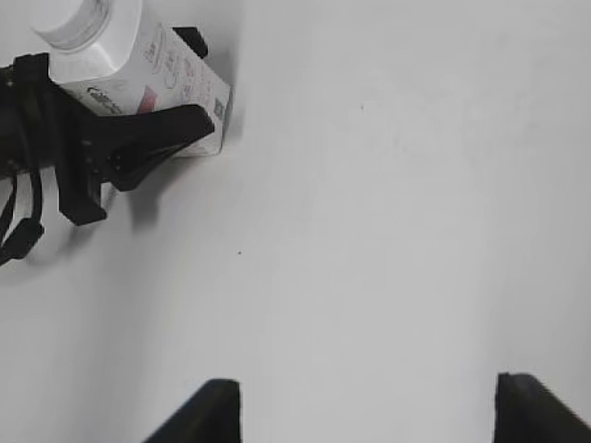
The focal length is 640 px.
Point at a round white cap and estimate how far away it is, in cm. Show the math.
Location: (67, 25)
Opposite edges: (30, 24), (103, 24)
Size in the image = 103 - 30 = 73 px
True size ≈ 3.9 cm
Depth = focal length * true size / size in the image = 640 * 3.9 / 73 = 34.2 cm
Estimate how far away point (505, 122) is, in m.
0.355
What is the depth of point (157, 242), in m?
0.412
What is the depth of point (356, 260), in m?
0.365
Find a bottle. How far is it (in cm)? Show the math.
Location: (117, 59)
Opposite edges: (98, 114), (165, 25)
Size in the image = sqrt((165 - 98)^2 + (114 - 25)^2) = 111 px
True size ≈ 6.5 cm
Depth = focal length * true size / size in the image = 640 * 6.5 / 111 = 37.5 cm
